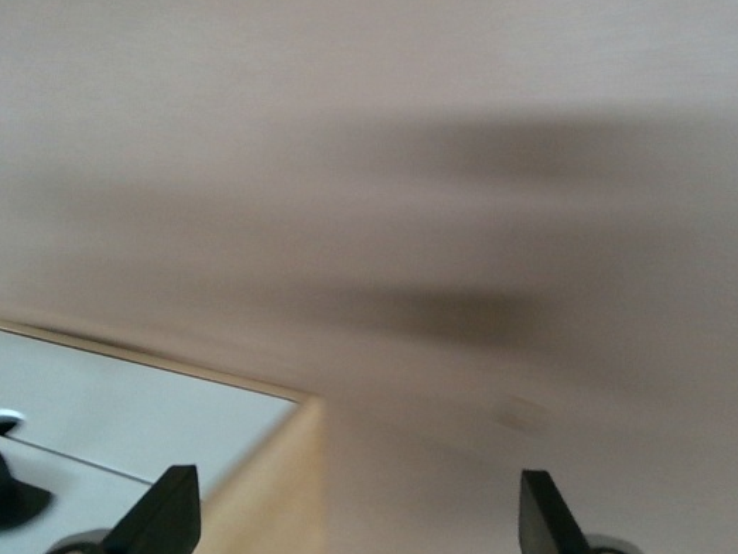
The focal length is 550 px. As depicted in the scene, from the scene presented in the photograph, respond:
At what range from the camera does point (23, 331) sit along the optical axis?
0.458 meters

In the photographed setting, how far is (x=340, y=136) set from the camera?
317mm

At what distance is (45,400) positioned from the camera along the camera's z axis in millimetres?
361

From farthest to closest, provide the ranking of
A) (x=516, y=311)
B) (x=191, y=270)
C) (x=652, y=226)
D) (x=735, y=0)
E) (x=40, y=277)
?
(x=40, y=277), (x=191, y=270), (x=516, y=311), (x=652, y=226), (x=735, y=0)

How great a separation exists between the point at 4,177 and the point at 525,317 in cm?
40.2

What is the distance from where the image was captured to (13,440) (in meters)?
0.321

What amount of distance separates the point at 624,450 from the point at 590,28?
0.751ft

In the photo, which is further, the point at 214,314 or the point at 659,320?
the point at 214,314

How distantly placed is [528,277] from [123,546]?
0.236m

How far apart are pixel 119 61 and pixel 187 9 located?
6.4 centimetres

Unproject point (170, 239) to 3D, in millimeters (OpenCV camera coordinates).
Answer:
(-138, -26, 389)

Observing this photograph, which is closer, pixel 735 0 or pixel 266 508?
pixel 735 0

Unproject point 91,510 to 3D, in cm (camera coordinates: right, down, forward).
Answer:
(-13.5, 11.4, 27.2)

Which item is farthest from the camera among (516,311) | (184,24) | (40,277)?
(40,277)

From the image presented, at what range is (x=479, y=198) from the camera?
11.65 inches

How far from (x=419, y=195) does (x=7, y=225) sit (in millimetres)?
347

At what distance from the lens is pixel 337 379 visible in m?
0.370

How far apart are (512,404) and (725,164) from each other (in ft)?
0.567

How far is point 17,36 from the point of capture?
386 millimetres

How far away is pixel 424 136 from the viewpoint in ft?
0.976

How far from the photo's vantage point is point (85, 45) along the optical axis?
367mm

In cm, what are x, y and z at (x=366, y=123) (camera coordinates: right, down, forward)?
(-0.1, -8.6, 30.8)

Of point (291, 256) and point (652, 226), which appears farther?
point (291, 256)
